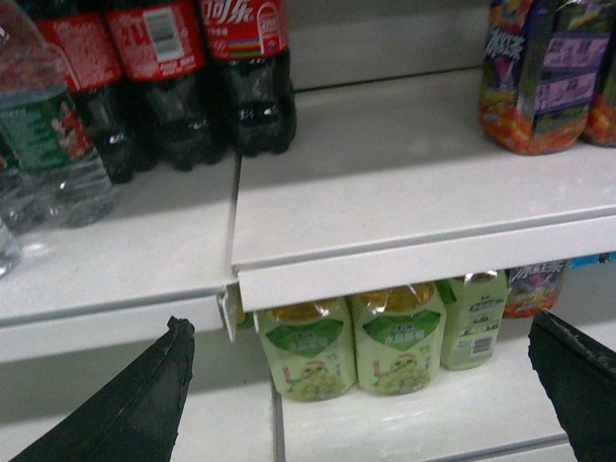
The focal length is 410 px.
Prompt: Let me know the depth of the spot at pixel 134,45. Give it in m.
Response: 0.356 metres from the camera.

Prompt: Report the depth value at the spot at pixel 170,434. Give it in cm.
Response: The camera is 8.7 centimetres from the spot at pixel 170,434.

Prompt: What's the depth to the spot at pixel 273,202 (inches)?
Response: Looks like 14.0 inches.

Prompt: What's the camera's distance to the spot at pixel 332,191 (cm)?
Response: Somewhere near 36.1 centimetres.

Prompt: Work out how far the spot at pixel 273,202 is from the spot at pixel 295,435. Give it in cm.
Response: Approximately 27.2 centimetres.

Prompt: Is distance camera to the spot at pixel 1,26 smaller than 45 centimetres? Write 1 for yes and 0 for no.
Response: 1

